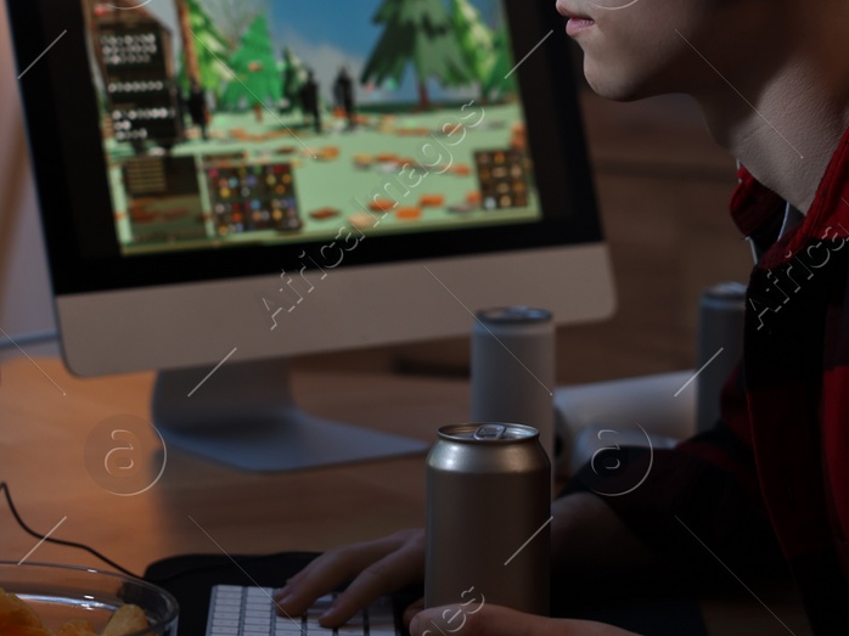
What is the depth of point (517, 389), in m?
1.473
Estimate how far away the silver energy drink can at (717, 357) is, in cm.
156.8
